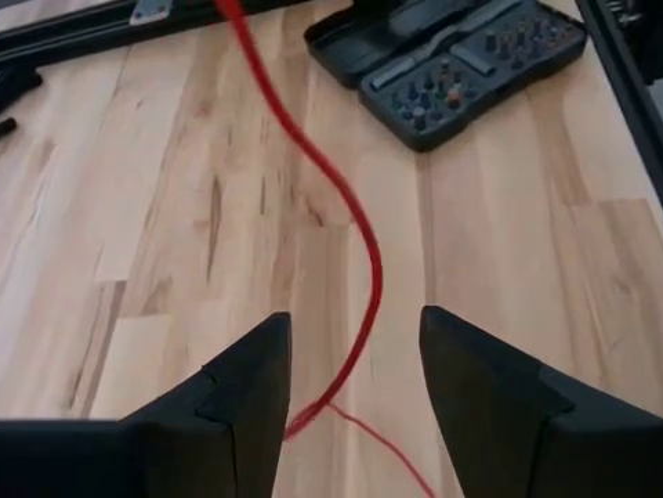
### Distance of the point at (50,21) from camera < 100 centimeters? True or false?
True.

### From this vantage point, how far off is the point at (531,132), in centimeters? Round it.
Roughly 32 centimeters.

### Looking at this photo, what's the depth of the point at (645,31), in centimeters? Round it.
Roughly 49 centimeters.

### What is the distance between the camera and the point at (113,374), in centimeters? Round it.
Roughly 30 centimeters.

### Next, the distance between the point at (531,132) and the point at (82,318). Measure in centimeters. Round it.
Roughly 36 centimeters.

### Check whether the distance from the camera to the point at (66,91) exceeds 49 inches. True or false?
False.

